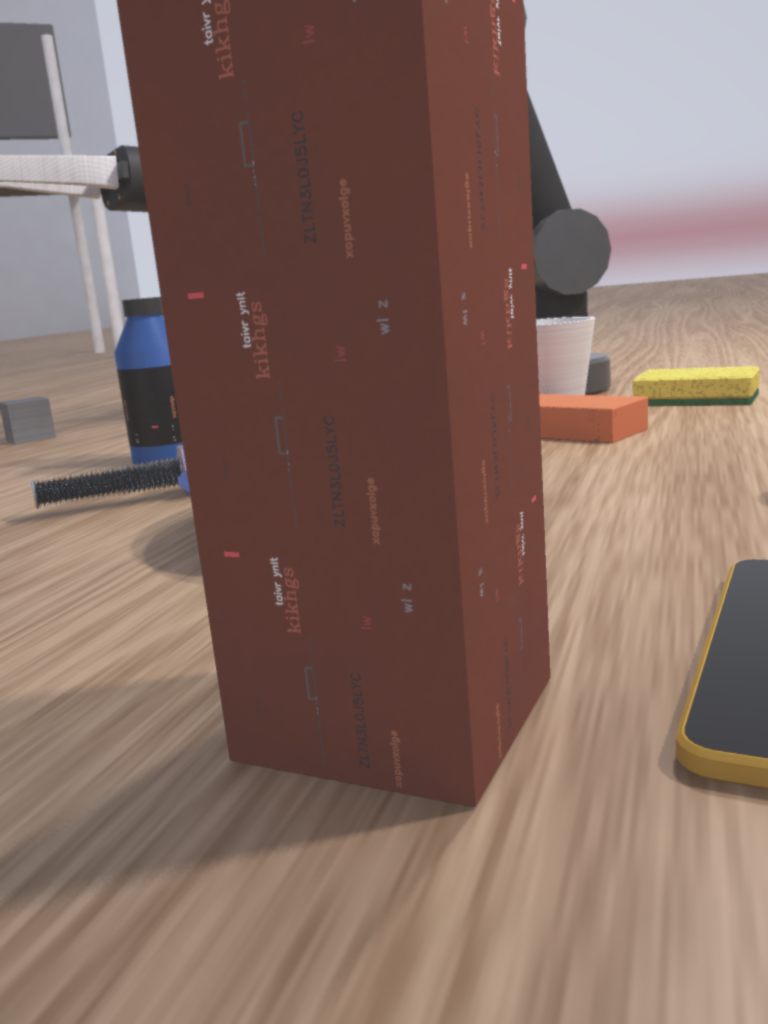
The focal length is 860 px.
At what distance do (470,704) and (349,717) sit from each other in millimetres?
33

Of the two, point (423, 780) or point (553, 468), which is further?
point (553, 468)

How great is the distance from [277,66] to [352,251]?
1.58 inches

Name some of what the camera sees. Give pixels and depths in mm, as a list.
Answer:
- bottle (147, 383): 664 mm
- block (27, 420): 858 mm

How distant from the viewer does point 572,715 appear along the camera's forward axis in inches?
9.69

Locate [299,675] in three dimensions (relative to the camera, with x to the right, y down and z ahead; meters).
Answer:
(-0.021, 0.042, 0.219)

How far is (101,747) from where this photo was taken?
25.2 centimetres

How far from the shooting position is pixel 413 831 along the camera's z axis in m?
0.201

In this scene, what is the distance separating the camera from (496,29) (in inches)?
7.92

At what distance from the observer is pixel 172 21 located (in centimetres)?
18.5

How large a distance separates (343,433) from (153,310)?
52.0 centimetres

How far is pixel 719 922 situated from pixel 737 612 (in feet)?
0.457

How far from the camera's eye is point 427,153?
16.9cm

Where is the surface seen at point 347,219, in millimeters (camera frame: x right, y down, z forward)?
(-8, -61, 180)

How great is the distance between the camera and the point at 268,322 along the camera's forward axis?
0.638 feet

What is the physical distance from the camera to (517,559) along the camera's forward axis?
9.10 inches

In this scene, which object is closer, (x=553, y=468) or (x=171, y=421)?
(x=553, y=468)
